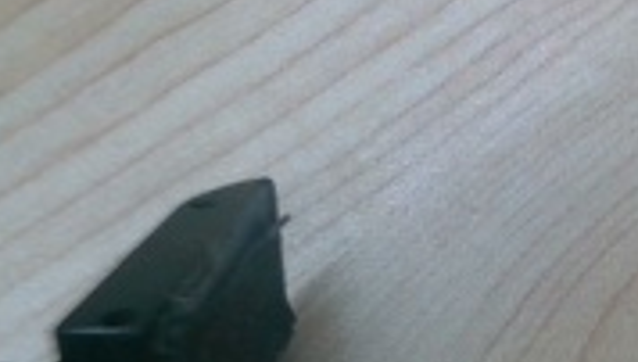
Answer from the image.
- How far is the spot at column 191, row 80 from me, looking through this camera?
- It's roughly 12.8 cm from the lens.
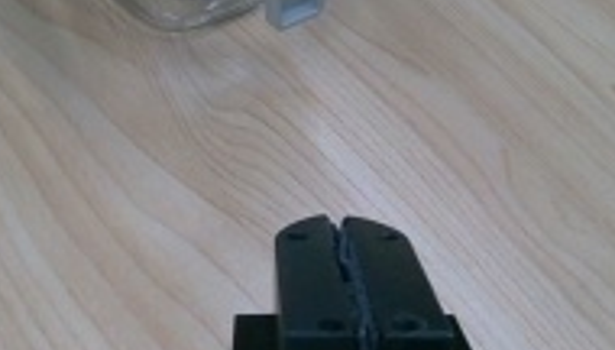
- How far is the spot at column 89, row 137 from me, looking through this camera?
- It's roughly 23.8 cm from the lens.
